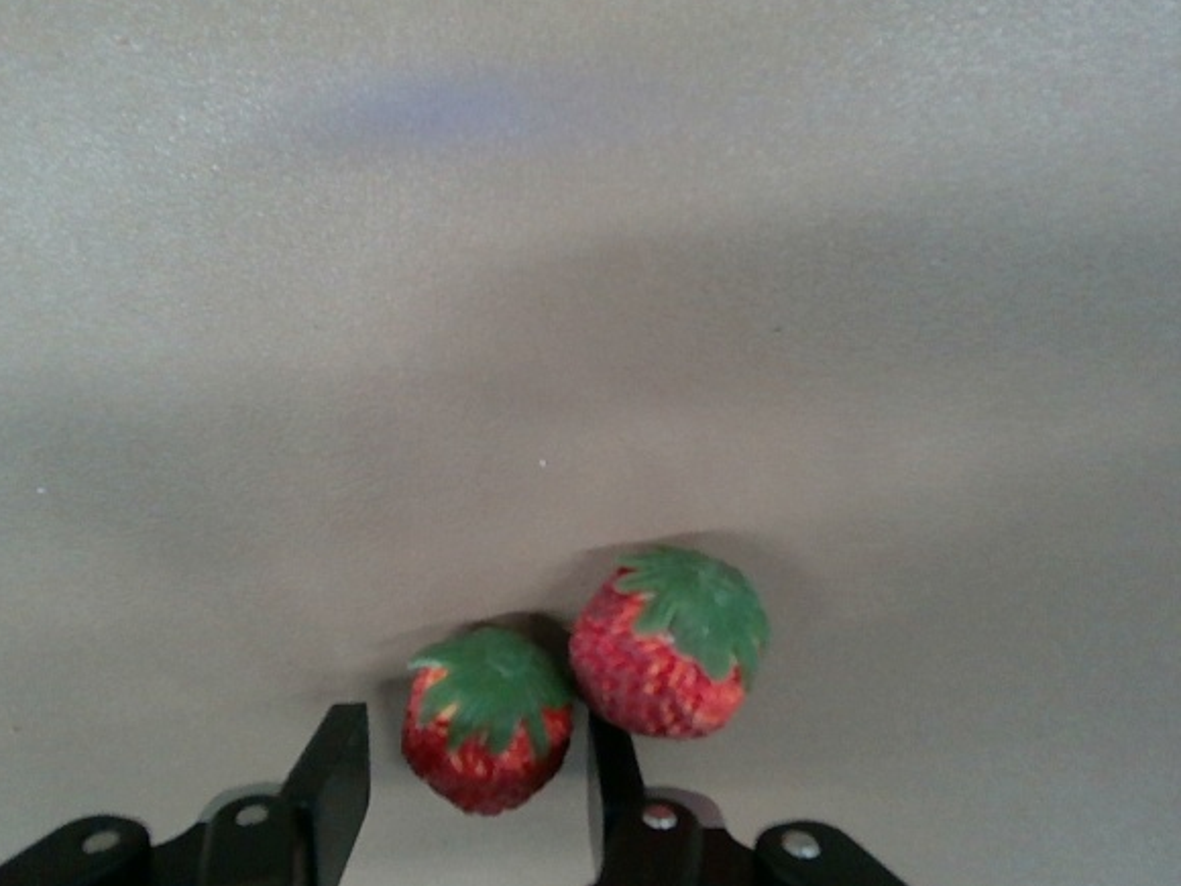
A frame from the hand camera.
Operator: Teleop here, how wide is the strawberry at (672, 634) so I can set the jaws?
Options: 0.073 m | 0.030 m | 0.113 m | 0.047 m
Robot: 0.030 m
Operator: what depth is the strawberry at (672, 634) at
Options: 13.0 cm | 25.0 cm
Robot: 13.0 cm
